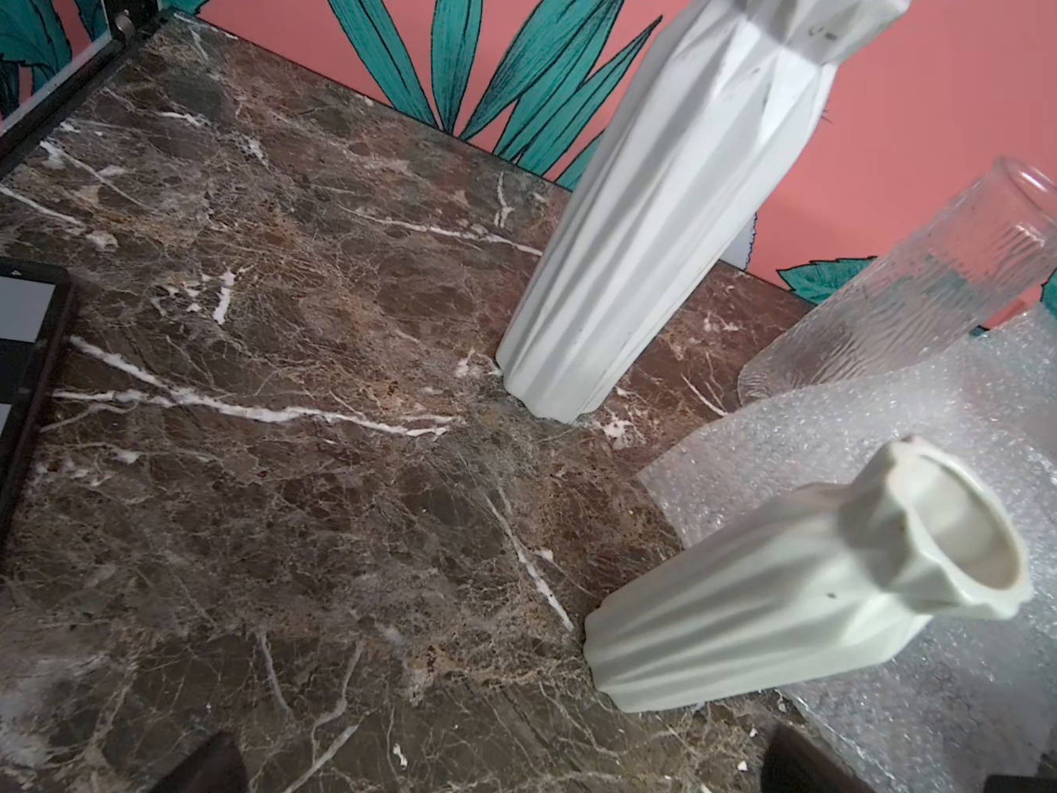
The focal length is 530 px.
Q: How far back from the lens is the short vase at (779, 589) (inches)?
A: Estimated at 6.9in.
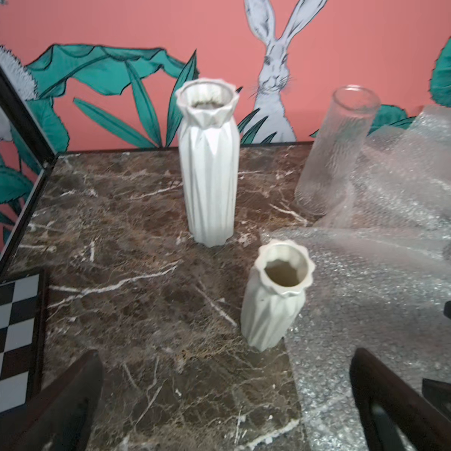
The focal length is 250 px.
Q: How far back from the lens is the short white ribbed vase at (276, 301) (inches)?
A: Estimated at 9.0in.
